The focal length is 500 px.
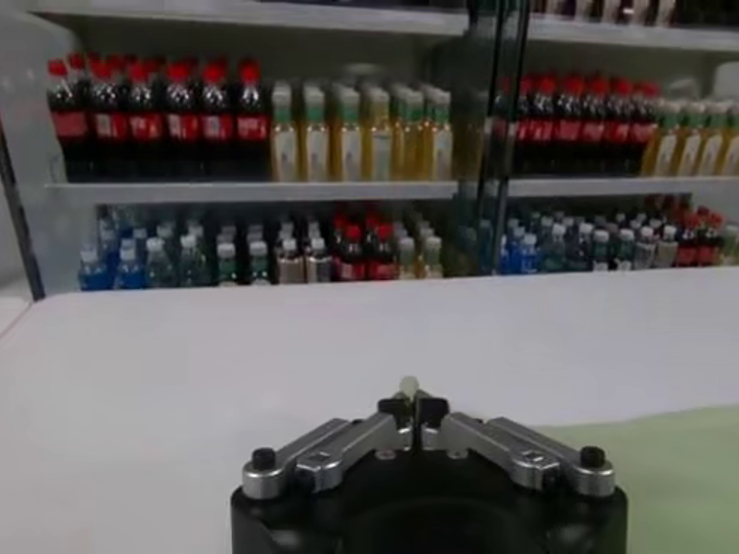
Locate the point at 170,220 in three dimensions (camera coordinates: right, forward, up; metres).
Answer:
(-0.493, 1.239, 0.140)

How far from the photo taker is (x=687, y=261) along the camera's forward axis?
4.672ft

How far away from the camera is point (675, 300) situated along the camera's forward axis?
477 millimetres

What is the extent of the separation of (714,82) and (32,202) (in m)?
2.008

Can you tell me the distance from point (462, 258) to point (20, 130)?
3.208 ft

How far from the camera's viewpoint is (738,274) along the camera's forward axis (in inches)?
21.13

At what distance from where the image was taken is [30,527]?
0.241 meters

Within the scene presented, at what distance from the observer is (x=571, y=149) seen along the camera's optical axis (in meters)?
1.254

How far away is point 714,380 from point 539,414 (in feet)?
0.510

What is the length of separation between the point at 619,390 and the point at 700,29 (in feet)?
4.259

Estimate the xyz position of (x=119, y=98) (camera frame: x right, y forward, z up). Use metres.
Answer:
(-0.508, 1.013, 0.362)

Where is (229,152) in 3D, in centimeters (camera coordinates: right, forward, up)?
(-30.8, 109.6, 27.3)

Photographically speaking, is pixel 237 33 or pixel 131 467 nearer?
pixel 131 467

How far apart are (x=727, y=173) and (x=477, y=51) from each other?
85.5cm

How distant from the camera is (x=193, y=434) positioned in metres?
0.300

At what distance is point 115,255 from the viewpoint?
1.141 m

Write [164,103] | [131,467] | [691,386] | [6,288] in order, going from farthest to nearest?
1. [6,288]
2. [164,103]
3. [691,386]
4. [131,467]

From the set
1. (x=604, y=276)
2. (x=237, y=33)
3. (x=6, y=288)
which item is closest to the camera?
(x=604, y=276)

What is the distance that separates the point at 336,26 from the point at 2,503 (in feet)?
3.277

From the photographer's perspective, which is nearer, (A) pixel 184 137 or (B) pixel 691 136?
(A) pixel 184 137

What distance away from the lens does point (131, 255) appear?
1124 mm

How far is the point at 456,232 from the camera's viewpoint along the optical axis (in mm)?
1224
